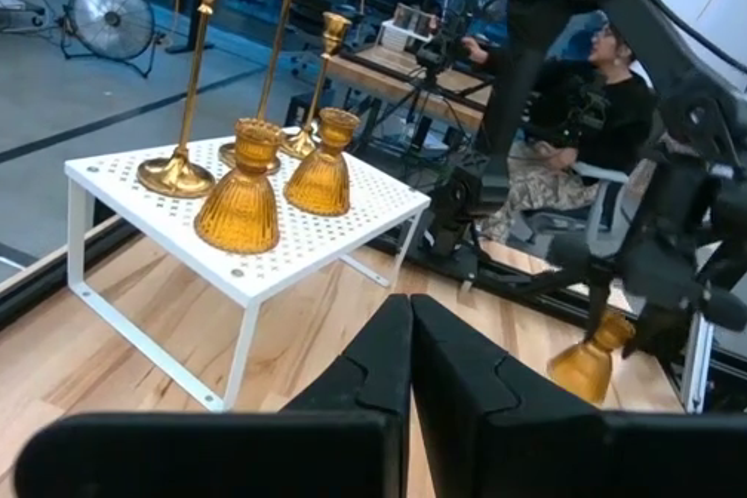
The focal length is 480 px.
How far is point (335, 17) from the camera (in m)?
0.53
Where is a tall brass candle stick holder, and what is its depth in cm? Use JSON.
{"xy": [172, 177], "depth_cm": 43.4}
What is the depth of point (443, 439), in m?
0.08
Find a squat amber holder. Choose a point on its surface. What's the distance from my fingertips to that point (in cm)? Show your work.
Where the fingertips would meet: at (412, 319), depth ~ 11.0 cm
Squat amber holder: at (237, 218), depth ~ 38.6 cm
Forward = object depth - fingertip depth = 38.6 - 11.0 = 27.6 cm
Right of the fingertips ~ -11.4 cm
Down from the fingertips ~ -3.2 cm
Total distance = sqrt(forward**2 + right**2 + down**2) = sqrt(27.6**2 + (-11.4)**2 + (-3.2)**2) = 30.0 cm
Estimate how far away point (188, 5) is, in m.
4.42
